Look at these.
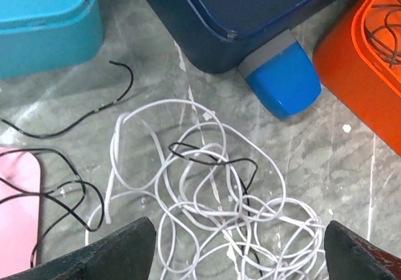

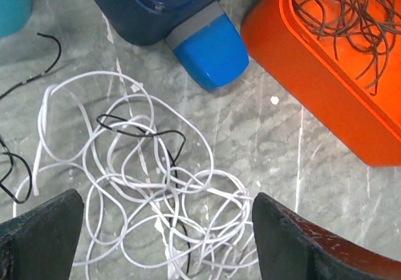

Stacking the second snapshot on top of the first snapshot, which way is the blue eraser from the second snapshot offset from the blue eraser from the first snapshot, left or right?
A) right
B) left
B
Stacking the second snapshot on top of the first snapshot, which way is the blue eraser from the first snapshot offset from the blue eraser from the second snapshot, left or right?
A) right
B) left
A
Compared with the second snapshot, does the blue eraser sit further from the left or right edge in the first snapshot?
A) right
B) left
B
